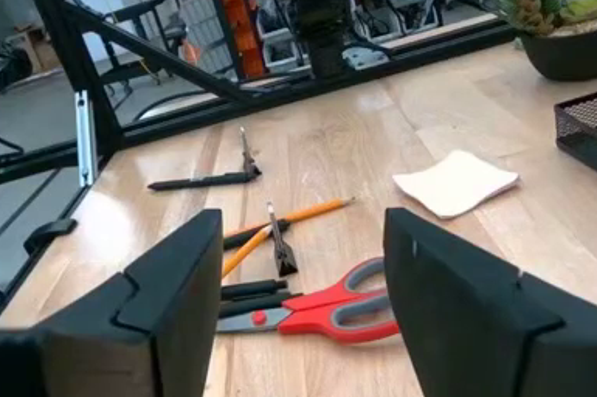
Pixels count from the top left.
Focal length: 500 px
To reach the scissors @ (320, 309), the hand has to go right.
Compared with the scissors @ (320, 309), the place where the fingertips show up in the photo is higher.
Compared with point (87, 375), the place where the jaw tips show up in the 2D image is higher.
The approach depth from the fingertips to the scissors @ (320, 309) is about 17 centimetres.
